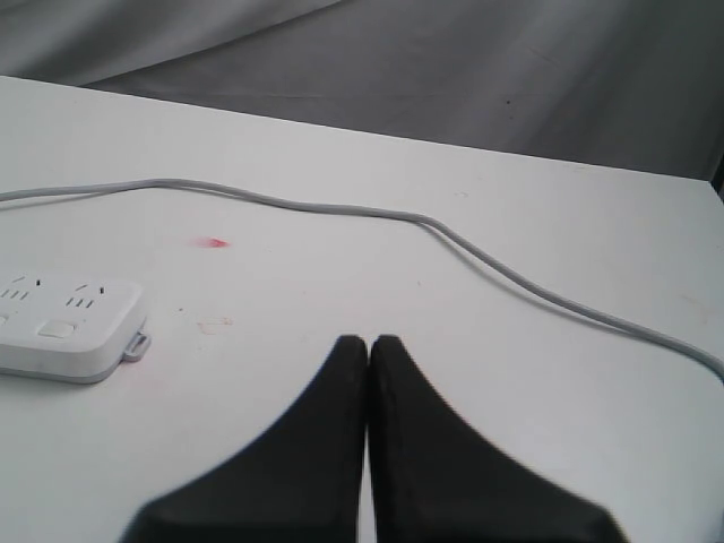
**Question:** Along the optical axis, what's the offset from point (669,312) to point (364,59)? [cm] Just the number.
**Answer:** 74.7

**Question:** Point (317,266) or point (161,318): which one is nearer the camera?
**Answer:** point (161,318)

**Question:** What's the z-distance of point (532,281) from the camera? [cm] Just the number.
**Answer:** 46.8

**Question:** Length of the straight line joining point (317,266) and point (151,261)? [cm] Just the number.
**Answer:** 13.2

**Question:** Depth reading at point (151,261)? [cm] Just the number.
**Answer:** 44.7

**Question:** Tell me the distance between the camera and point (406,247). [cm] Just the number.
**Answer:** 49.4

**Question:** What's the as-the-crow-flies distance from point (532,281) to point (669,312)? [cm] Just the number.
**Answer:** 10.7

